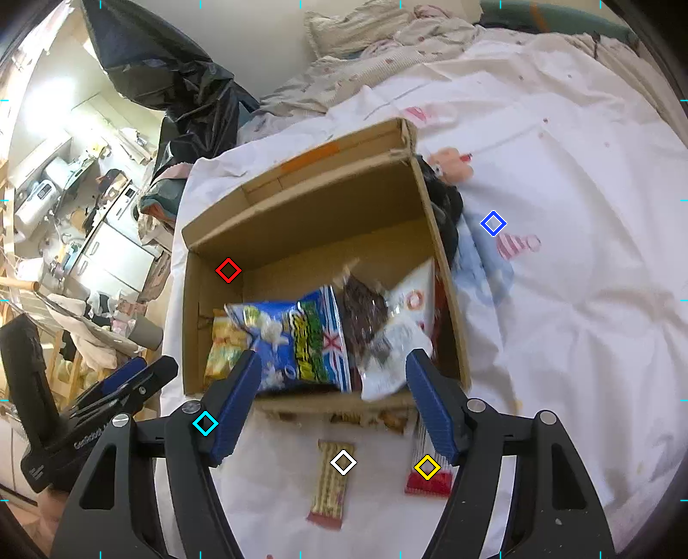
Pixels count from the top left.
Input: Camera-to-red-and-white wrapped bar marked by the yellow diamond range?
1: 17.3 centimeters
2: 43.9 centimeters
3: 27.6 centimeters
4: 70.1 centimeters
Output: 1
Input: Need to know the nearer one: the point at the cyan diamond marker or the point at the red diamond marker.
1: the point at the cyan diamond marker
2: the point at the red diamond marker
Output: 1
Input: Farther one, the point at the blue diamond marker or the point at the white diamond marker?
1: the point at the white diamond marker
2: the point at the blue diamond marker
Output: 2
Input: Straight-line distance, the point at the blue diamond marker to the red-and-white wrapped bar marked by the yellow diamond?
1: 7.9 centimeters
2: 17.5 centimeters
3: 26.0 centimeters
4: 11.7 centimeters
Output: 3
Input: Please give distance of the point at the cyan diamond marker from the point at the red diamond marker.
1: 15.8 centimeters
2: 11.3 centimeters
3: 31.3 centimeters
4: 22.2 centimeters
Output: 3
